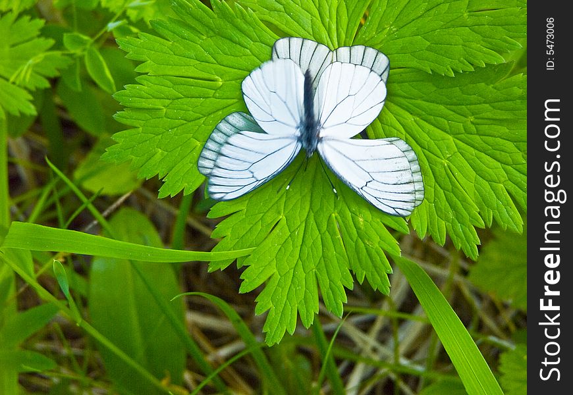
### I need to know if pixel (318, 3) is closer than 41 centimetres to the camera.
yes

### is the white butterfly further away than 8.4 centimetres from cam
yes

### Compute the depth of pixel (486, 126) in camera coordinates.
21.0 centimetres

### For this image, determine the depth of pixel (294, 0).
21.3 centimetres

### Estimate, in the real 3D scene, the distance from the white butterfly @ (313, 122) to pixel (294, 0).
3.5 centimetres

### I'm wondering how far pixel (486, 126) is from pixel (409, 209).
3.1 centimetres

